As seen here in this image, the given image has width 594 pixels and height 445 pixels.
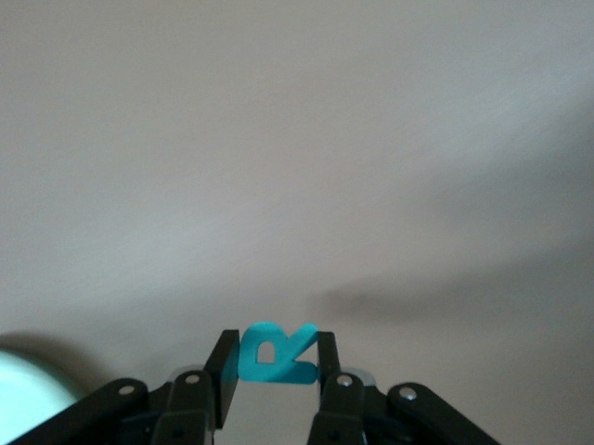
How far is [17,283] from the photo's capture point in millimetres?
254

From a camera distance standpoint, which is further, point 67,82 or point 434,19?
point 67,82

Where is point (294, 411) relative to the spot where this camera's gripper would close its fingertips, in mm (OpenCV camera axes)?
(7, 53, 59)

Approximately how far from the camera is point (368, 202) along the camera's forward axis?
0.21 m

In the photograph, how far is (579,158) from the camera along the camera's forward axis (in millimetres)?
192

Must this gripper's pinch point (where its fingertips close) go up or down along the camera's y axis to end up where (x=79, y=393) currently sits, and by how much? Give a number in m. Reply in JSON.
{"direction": "down", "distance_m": 0.047}

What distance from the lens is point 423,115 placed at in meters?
0.20

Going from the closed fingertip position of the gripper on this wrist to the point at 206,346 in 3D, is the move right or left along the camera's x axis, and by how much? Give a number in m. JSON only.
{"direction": "left", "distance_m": 0.050}

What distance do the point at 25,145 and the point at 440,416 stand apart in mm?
295

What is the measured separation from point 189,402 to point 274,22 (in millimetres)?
208

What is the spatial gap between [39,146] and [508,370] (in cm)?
33.1

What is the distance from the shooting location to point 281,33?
0.21 metres

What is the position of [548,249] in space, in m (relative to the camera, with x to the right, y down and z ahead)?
(0.137, 0.013, 0.196)

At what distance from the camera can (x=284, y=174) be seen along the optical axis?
21.9 centimetres

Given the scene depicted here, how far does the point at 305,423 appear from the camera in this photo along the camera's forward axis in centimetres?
22.3

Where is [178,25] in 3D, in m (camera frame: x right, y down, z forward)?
(-0.077, -0.127, 0.225)

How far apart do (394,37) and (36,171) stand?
251mm

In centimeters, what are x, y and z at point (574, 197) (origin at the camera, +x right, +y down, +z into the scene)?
(14.9, -1.6, 19.3)

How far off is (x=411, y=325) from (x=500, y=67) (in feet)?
0.50

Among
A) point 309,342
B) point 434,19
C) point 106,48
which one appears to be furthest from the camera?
point 106,48

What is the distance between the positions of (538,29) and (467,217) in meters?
0.11

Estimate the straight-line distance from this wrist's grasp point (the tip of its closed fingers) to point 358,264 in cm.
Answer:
7.8

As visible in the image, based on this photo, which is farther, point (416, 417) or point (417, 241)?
point (417, 241)

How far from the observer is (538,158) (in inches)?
7.69

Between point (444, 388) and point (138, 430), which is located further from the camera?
point (444, 388)

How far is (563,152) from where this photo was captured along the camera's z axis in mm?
193

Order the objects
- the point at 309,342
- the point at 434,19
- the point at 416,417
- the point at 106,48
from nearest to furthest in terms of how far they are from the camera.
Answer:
the point at 416,417
the point at 309,342
the point at 434,19
the point at 106,48
